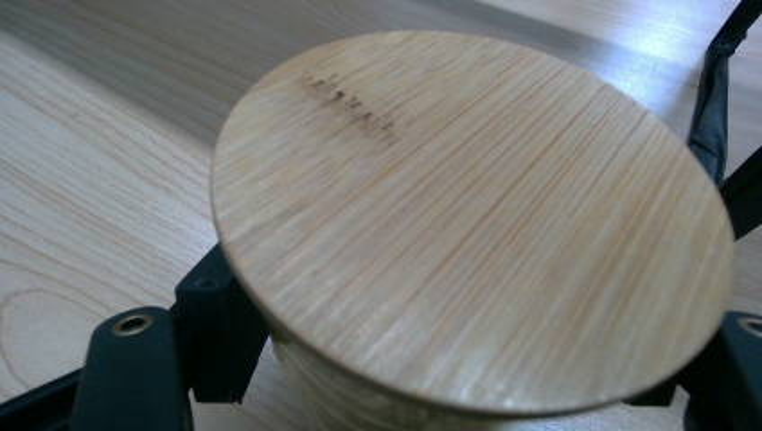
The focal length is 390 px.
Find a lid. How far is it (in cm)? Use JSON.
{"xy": [468, 216], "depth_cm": 4.4}
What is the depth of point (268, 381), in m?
0.109
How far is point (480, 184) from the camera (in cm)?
4.7
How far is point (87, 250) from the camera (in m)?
0.134
